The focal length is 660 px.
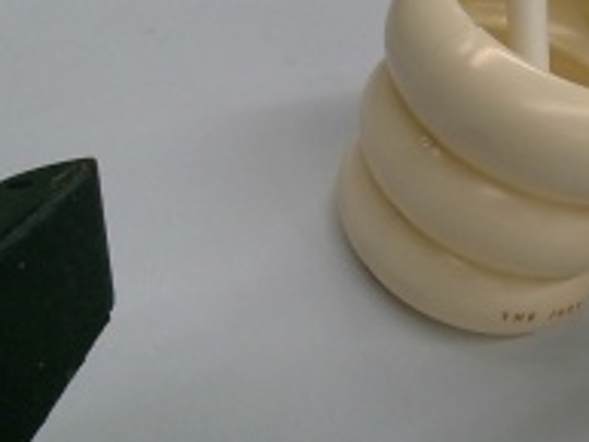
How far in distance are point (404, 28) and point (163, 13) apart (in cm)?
16.9

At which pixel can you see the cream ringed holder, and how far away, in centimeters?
[523,163], 16.3 centimeters

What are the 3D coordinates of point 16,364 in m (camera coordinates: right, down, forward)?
(-0.030, 0.015, 0.076)

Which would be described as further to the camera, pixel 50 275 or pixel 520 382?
pixel 520 382

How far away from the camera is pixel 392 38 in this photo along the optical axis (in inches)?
7.21

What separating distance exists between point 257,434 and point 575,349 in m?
0.115

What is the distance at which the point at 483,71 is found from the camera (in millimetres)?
161

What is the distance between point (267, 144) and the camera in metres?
0.267

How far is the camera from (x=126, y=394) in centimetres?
19.0

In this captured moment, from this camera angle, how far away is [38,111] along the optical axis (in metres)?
0.257

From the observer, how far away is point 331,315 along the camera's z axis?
0.717 ft

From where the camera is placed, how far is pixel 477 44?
162 millimetres

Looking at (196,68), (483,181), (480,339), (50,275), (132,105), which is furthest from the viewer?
(196,68)

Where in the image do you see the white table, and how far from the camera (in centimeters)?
[38, 44], 28.3 centimeters

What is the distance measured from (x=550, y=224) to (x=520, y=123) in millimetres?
33

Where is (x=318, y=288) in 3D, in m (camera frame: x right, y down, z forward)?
(0.009, 0.022, 0.224)

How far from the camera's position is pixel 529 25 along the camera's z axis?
0.197 m

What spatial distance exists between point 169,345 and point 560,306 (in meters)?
0.121

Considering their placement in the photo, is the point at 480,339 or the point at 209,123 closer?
the point at 480,339
